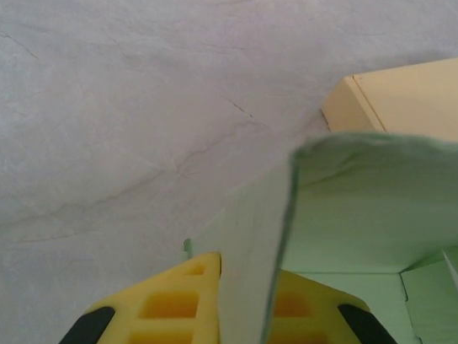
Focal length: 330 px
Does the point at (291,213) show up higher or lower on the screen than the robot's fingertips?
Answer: higher
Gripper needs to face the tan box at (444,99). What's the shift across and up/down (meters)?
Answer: 0.157 metres to the right, 0.001 metres up
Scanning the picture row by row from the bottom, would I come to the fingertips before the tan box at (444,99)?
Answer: yes
